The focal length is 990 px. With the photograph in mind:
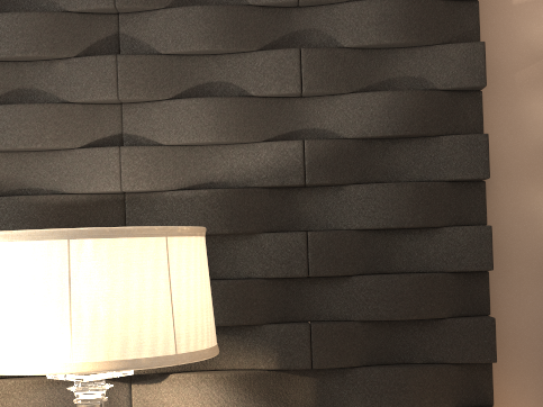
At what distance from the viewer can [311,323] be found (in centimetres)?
215

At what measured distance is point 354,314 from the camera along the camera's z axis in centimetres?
215

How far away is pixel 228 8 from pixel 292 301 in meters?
0.65

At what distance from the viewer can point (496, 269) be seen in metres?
2.23

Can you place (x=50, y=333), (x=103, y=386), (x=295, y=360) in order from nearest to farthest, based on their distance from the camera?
(x=50, y=333) < (x=103, y=386) < (x=295, y=360)

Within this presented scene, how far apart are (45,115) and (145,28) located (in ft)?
0.95

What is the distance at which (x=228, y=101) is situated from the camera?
7.06 ft

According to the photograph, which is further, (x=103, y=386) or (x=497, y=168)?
(x=497, y=168)

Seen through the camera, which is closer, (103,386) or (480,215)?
(103,386)

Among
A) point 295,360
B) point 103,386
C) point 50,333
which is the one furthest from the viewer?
point 295,360

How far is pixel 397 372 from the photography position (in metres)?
2.12

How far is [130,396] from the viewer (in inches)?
85.3

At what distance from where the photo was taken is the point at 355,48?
2181mm

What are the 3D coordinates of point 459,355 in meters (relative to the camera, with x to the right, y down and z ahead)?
(0.41, 0.33, 2.14)

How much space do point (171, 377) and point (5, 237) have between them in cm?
69

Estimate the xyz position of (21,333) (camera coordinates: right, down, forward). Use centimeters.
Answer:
(-39, 20, 154)

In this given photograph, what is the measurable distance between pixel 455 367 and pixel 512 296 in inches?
8.5

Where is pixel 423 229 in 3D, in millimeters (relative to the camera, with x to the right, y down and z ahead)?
(332, 58, 2167)

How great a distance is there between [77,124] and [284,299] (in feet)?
1.95

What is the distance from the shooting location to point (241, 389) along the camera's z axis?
6.97ft

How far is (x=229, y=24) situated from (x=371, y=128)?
38cm

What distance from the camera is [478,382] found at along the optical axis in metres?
2.16
